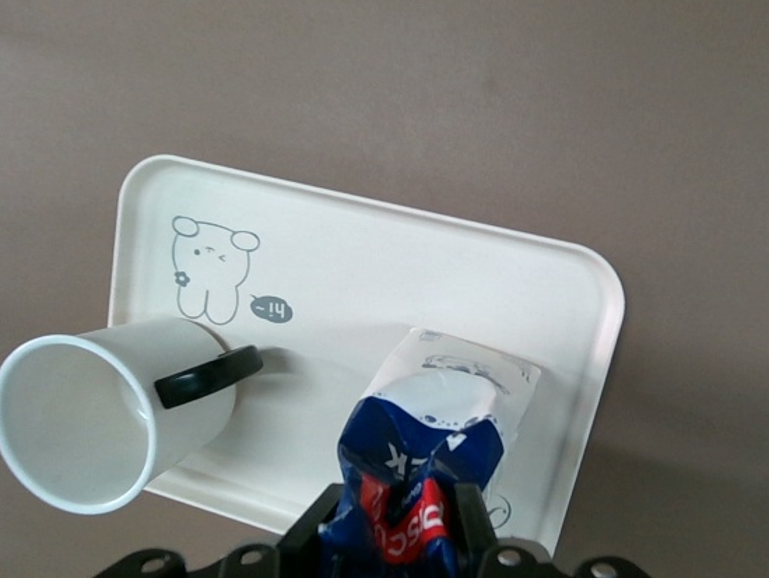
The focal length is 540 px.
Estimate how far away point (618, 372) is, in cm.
30.6
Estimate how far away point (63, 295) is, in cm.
36.1
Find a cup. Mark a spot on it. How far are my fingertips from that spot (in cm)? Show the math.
Where the fingertips would meet: pixel (405, 515), depth ~ 16.4 cm
Cup: pixel (104, 407), depth ~ 33.4 cm
Forward = object depth - fingertip depth = 33.4 - 16.4 = 17.0 cm
Right of the fingertips ~ -19.9 cm
Down from the fingertips ~ -0.4 cm
Total distance = sqrt(forward**2 + right**2 + down**2) = sqrt(17.0**2 + (-19.9)**2 + (-0.4)**2) = 26.2 cm
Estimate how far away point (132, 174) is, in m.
0.33
